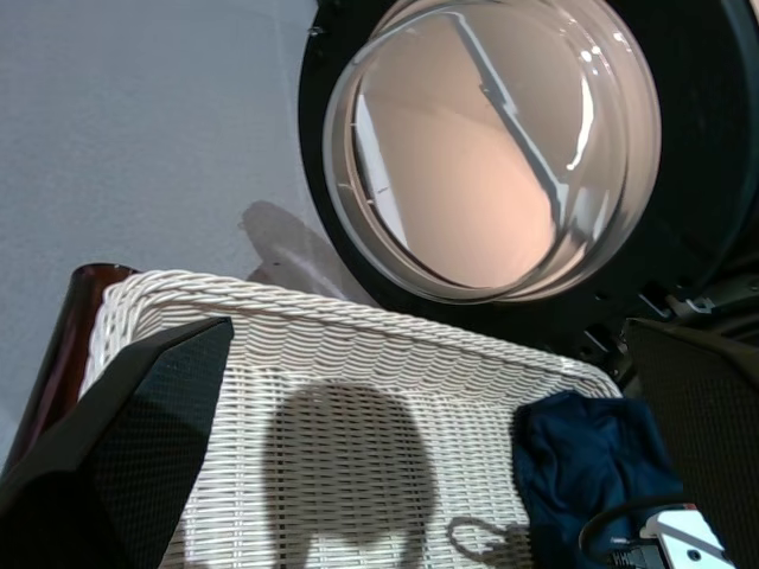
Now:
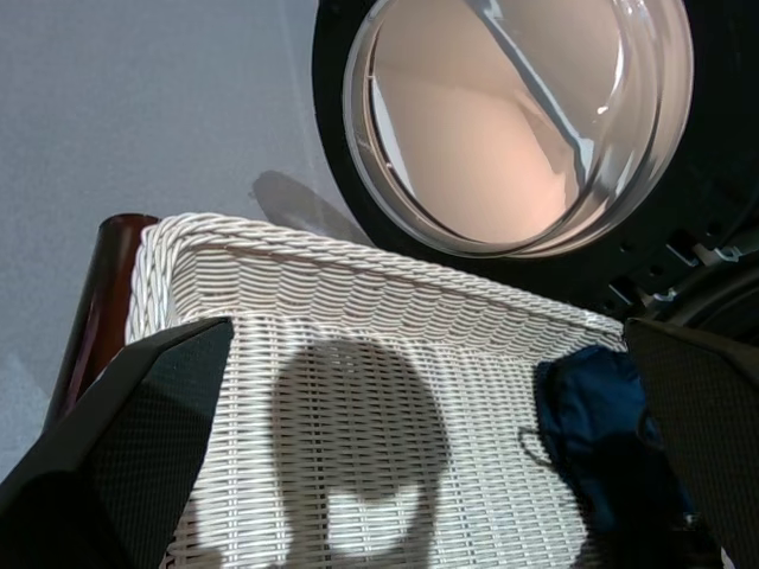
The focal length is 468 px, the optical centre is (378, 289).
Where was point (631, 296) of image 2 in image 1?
[607, 344]
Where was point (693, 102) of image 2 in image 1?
[660, 160]
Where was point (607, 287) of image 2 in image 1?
[584, 333]
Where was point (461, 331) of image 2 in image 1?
[435, 378]
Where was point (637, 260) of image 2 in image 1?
[612, 308]
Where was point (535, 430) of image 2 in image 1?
[509, 474]
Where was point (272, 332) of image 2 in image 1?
[240, 383]
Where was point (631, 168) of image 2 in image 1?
[606, 216]
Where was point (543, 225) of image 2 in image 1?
[522, 272]
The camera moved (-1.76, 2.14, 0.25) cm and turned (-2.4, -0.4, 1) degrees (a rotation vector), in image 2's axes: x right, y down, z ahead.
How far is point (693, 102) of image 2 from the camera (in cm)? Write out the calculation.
Match in image 1: (660, 160)
Lens distortion: small
With the camera's turn undone = (660, 160) rotated by (2.4, 0.4, -1) degrees = (666, 133)
Disparity in y = 133 - 102 = 31 px
Pixels from centre = 133 - 289 = -156 px
Depth = (focal length * move down - pixels from centre * move ahead) / disparity = (468 * 2.14 - (-156) * 0.25) / 31 = (1001.52 - (-39)) / 31 = 1040.52 / 31 = 33.6 cm
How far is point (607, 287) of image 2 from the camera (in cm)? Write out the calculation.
Match in image 1: (584, 333)
Lens distortion: small
With the camera's turn undone = (584, 333) rotated by (2.4, 0.4, -1) degrees = (588, 310)
Disparity in y = 310 - 287 = 23 px
Pixels from centre = 310 - 289 = 21 px
Depth = (focal length * move down - pixels from centre * move ahead) / disparity = (468 * 2.14 - 21 * 0.25) / 23 = (1001.52 - 5.25) / 23 = 996.27 / 23 = 43.3 cm
